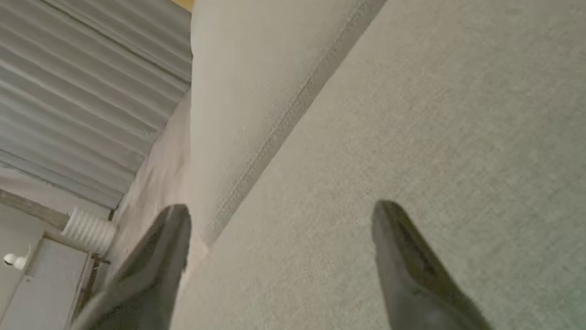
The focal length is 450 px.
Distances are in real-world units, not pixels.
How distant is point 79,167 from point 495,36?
4.18 meters

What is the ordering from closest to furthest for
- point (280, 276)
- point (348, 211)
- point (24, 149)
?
point (348, 211) → point (280, 276) → point (24, 149)

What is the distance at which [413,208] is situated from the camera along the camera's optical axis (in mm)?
209

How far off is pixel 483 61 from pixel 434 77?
3.1 centimetres

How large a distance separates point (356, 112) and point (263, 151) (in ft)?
0.93

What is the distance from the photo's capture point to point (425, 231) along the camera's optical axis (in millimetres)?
197

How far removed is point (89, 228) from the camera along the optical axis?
3.27 meters

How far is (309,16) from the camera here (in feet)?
1.90

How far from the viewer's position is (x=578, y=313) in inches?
5.31

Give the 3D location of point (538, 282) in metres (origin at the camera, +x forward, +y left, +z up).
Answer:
(0.148, -0.080, -0.039)

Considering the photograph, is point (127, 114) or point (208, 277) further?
point (127, 114)

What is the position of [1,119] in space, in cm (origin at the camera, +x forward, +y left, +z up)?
(360.0, 240.0, 37.7)

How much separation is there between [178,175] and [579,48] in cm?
248.9

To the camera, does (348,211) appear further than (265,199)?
No

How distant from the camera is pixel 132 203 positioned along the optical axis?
11.337ft

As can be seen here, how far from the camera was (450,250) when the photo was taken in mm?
182

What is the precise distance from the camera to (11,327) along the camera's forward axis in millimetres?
2225

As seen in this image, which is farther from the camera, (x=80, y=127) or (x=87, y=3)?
(x=80, y=127)

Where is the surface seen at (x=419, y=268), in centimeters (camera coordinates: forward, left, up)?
(8.2, -2.3, -1.9)

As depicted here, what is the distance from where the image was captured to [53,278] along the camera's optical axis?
2.67m

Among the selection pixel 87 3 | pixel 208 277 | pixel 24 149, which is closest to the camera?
pixel 208 277

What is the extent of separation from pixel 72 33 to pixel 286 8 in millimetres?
3329

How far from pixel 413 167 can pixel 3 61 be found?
4.01 meters
